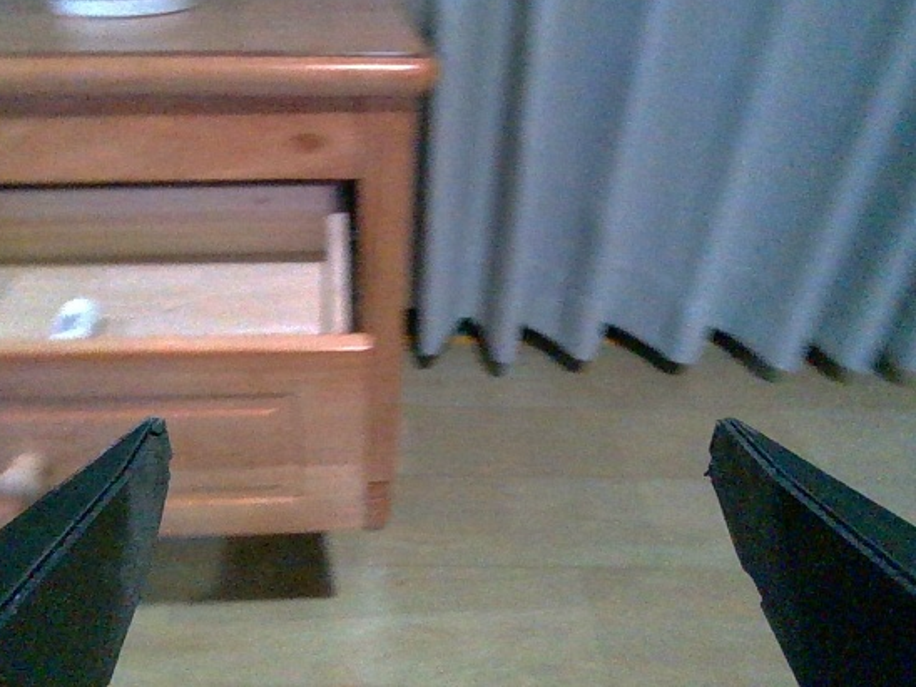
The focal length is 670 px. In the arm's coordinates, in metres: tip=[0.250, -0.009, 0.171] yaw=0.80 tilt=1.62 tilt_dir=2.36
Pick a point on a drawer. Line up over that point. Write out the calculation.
Drawer: pixel (99, 420)
Going straight down, the gripper lands: below the picture
Error right in the picture ≈ -0.174 m
Error up in the picture ≈ 0.227 m
Picture right, in the arm's axes = (cos(yaw), sin(yaw)) = (cos(0.80), sin(0.80)) = (0.697, 0.717)
Picture up, in the arm's axes = (-sin(yaw), cos(yaw)) = (-0.717, 0.697)
Move = error right · picture right + error up · picture up = -0.174 · (0.697, 0.717) + 0.227 · (-0.717, 0.697) = (-0.284, 0.033) m
New position = tip + move = (0.250, -0.009) + (-0.284, 0.033) = (-0.034, 0.024) m
Distance to move = √((-0.284)² + 0.033²) = 0.286 m
Lined up before the move (within 0.02 m)? 0.286 ≥ 0.02, so no
